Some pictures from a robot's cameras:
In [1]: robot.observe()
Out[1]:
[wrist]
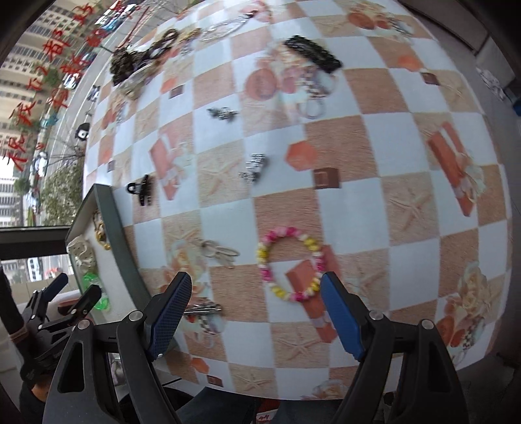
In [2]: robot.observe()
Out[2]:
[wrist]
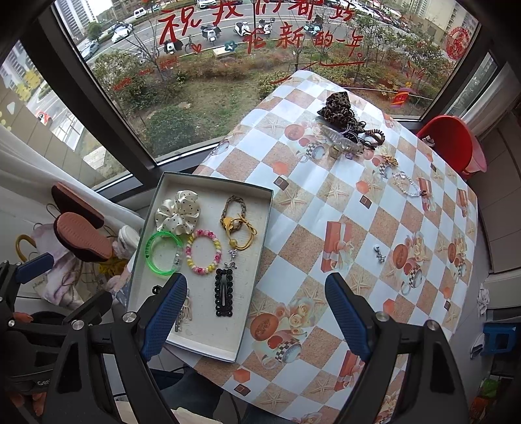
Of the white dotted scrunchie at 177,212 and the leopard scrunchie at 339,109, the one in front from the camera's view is the white dotted scrunchie.
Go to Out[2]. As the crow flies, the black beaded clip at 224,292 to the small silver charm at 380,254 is 296 mm.
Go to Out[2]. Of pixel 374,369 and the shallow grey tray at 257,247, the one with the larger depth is the shallow grey tray at 257,247.
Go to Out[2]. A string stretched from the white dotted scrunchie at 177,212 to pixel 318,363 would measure 370 mm.
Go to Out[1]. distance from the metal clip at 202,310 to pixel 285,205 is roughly 154 mm
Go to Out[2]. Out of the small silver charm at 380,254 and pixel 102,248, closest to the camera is the small silver charm at 380,254.
